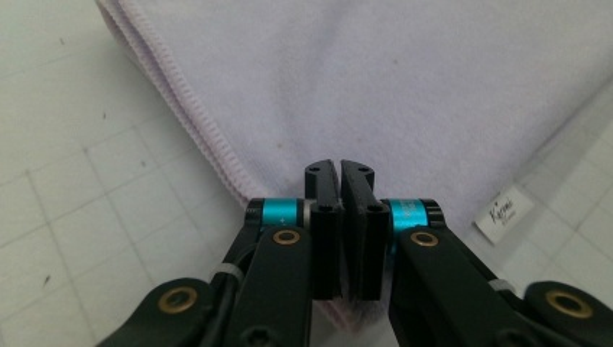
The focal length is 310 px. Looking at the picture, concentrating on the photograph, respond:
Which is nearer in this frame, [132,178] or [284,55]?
[132,178]

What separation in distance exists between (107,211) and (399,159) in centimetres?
10.9

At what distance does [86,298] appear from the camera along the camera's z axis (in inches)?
3.79

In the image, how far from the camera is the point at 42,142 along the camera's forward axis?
0.123 m

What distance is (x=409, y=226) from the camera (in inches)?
3.09

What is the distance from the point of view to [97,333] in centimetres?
9.2

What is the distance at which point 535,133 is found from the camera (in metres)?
0.140

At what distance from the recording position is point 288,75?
5.43 inches

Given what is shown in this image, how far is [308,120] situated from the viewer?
127 mm

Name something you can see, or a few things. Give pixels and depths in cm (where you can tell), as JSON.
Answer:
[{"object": "towel", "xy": [375, 80]}, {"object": "small white label", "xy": [503, 211], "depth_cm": 12.6}]

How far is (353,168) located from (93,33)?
0.155m

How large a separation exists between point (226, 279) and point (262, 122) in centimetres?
6.8

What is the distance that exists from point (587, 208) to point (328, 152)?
114 millimetres

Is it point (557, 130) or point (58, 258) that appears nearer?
point (58, 258)

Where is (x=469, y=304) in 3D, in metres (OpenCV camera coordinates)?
(0.028, 0.022, 0.054)

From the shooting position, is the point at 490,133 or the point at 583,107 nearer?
the point at 490,133

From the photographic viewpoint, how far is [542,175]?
0.139 meters

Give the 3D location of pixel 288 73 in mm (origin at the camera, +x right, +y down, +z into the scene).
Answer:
(-8, -45, 139)
